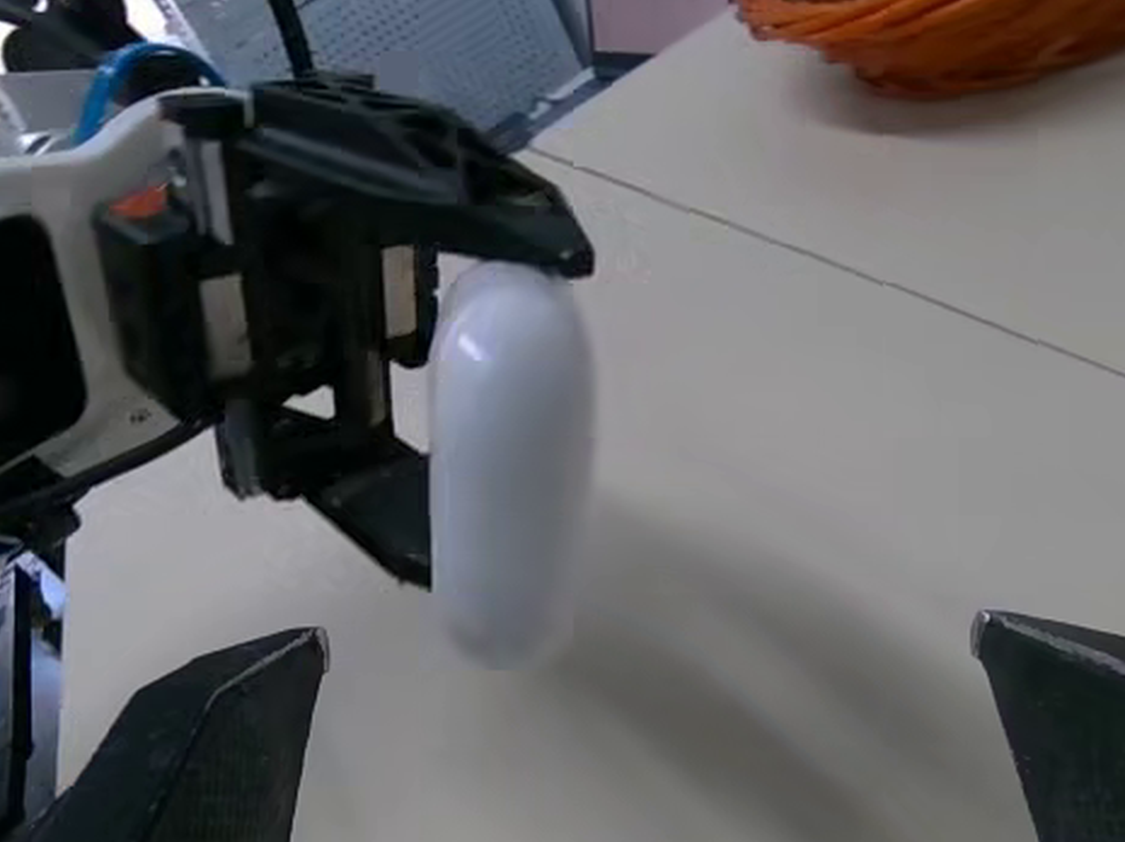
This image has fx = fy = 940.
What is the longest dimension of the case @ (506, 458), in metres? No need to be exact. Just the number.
0.05
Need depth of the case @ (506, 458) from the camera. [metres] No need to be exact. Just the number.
0.12
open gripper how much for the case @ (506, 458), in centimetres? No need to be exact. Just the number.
2
